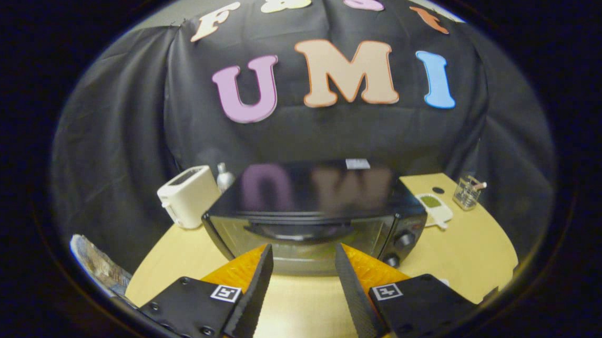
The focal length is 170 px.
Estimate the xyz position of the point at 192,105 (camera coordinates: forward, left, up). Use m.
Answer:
(0.619, 0.495, 0.341)

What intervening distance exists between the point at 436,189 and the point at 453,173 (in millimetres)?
268

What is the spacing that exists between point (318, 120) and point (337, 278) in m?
0.555

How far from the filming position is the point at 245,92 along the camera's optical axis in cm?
57.9

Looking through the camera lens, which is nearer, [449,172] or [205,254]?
[205,254]

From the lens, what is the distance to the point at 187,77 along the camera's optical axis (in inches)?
22.15

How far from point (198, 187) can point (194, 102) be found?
45.9 cm

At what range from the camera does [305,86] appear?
0.545 m

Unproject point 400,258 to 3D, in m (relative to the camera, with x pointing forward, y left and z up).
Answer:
(0.224, -0.174, -0.177)

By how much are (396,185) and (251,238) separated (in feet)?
0.824

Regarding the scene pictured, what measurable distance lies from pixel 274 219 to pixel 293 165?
0.187m

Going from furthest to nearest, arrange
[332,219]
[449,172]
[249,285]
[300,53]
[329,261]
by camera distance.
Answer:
[449,172], [300,53], [329,261], [332,219], [249,285]

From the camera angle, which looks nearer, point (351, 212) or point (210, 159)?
point (351, 212)

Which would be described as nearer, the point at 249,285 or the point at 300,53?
the point at 249,285

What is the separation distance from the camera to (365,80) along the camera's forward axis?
49.9cm

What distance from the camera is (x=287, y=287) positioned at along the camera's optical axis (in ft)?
0.875

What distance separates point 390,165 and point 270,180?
51.6 cm

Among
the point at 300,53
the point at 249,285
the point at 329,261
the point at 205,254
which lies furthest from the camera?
the point at 300,53

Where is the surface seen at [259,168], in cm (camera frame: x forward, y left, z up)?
(39.0, 9.5, 0.3)

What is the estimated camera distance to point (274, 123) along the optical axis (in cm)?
62.0

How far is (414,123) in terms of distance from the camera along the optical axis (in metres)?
0.537

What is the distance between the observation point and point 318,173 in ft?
1.084

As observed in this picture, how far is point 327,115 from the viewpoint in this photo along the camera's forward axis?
22.93 inches
